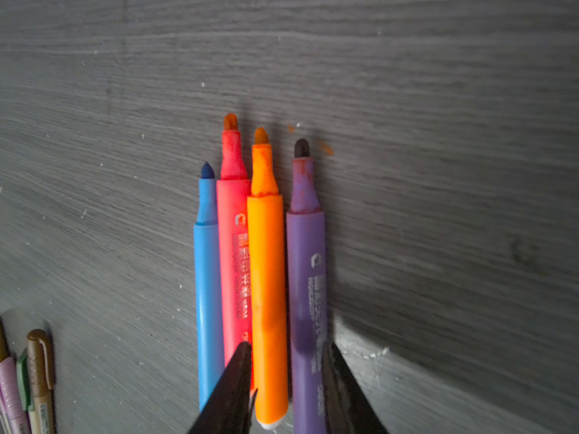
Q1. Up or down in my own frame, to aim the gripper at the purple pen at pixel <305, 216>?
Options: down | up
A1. up

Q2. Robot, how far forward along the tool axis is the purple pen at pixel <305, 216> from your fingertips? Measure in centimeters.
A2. 2.5cm

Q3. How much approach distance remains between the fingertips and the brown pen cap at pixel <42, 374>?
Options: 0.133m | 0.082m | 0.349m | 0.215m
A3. 0.082m

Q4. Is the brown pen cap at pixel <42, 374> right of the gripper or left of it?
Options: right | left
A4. left

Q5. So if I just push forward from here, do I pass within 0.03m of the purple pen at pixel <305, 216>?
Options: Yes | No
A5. No

